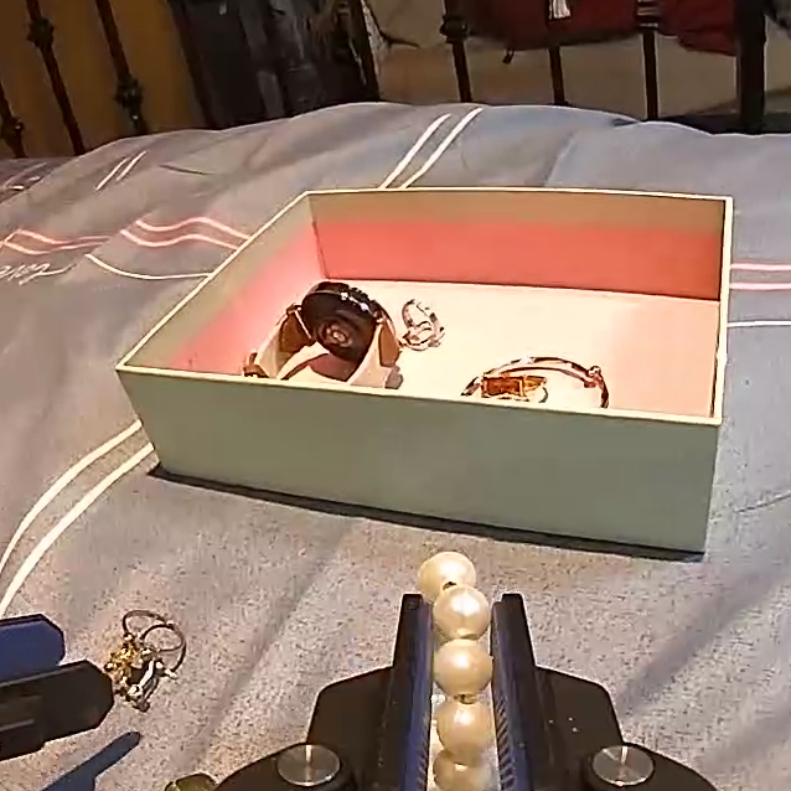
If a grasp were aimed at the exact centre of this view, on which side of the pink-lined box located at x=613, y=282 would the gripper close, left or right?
left
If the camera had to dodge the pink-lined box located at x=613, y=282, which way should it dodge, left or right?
left
